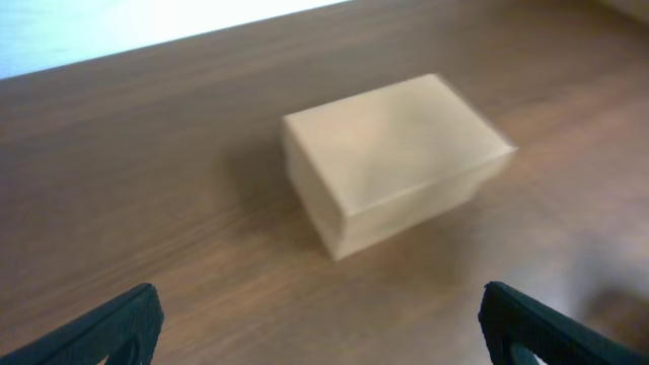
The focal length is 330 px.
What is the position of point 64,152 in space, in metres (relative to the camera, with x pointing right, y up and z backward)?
(-0.339, 0.040, -0.423)

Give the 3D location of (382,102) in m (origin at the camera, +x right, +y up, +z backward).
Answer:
(0.063, 0.088, -0.362)

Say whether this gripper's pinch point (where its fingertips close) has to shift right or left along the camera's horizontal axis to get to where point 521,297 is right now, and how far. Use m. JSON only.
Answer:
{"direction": "right", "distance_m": 0.049}

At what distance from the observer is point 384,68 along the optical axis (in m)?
0.57

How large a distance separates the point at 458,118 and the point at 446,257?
15.5 centimetres

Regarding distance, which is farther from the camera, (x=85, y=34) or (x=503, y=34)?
(x=503, y=34)

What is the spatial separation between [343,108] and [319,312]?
212 millimetres

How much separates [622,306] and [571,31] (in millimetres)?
592

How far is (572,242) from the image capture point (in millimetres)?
391

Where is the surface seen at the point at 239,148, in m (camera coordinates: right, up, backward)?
(-0.115, 0.047, -0.444)

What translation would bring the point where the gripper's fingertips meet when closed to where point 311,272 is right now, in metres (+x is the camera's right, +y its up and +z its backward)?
(-0.013, -0.061, -0.256)

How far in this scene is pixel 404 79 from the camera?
0.55 metres

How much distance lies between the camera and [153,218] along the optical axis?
0.38 metres

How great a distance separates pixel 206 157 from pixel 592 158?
1.794 ft

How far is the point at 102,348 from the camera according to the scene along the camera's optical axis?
71 millimetres

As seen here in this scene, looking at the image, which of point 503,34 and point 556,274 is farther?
point 503,34

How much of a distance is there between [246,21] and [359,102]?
405 mm

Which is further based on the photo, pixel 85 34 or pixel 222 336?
pixel 85 34

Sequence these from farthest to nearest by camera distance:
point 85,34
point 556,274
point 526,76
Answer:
point 526,76 > point 85,34 > point 556,274

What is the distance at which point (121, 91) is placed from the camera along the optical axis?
0.50 meters

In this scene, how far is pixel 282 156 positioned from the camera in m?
0.44

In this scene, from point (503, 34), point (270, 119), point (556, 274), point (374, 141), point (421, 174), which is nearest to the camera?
point (421, 174)

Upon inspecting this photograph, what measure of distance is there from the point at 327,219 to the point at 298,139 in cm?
8.4

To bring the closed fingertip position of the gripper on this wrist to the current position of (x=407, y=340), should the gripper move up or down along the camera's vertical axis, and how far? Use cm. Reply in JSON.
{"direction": "down", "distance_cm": 11.9}

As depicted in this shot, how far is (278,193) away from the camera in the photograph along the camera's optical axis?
1.333ft

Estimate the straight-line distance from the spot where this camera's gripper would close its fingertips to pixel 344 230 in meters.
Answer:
0.20

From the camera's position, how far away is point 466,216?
0.40 meters
